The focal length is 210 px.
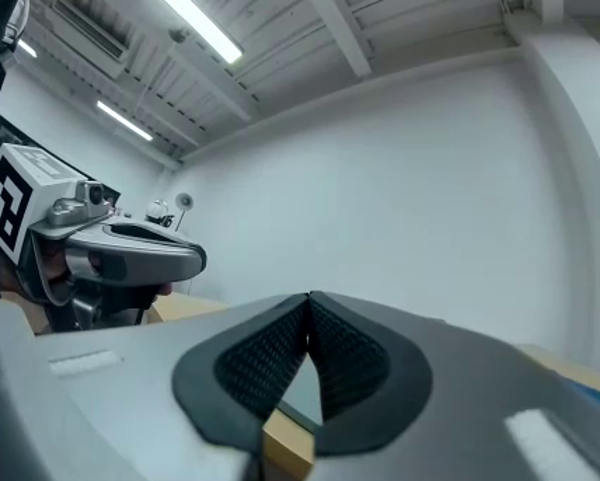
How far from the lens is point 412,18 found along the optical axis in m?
0.964

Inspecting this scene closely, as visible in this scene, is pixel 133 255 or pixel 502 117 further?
pixel 502 117

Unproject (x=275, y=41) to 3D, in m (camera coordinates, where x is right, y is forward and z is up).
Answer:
(-0.296, 1.579, 2.031)

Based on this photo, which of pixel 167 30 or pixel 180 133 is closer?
pixel 167 30

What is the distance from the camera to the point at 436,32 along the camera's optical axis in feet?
3.272

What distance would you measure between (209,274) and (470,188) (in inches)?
89.49

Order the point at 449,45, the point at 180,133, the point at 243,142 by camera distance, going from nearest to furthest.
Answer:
the point at 449,45 → the point at 243,142 → the point at 180,133

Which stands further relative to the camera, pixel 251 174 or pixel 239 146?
pixel 239 146

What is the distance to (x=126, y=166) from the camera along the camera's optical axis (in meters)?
3.772

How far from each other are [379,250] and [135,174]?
16.990 ft

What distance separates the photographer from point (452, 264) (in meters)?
0.916

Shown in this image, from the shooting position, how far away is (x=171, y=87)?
2678 mm

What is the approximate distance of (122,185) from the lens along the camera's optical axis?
3762 mm

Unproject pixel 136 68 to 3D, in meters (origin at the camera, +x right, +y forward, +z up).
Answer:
(-2.893, 2.327, 2.712)

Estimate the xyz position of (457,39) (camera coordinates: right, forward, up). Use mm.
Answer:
(1264, 922, 1511)

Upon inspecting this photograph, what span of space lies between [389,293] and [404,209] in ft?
1.567

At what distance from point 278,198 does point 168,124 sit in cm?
321.4

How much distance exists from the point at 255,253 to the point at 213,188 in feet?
4.795

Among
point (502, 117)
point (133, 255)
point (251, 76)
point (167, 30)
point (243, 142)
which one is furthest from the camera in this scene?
point (243, 142)

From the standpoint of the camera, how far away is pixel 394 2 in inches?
34.67

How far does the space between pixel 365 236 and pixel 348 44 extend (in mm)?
1543

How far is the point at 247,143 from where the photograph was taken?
8.409ft

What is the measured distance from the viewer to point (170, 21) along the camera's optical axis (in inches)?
48.20
